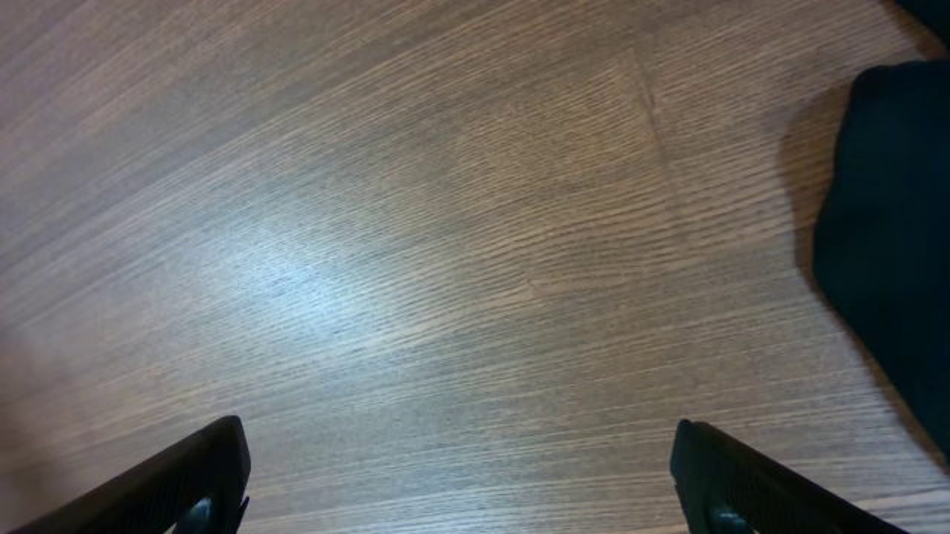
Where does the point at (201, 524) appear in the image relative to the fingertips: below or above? below
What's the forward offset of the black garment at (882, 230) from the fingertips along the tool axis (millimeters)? 107
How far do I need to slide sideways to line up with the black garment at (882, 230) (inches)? right: 6
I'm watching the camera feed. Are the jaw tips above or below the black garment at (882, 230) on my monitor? below
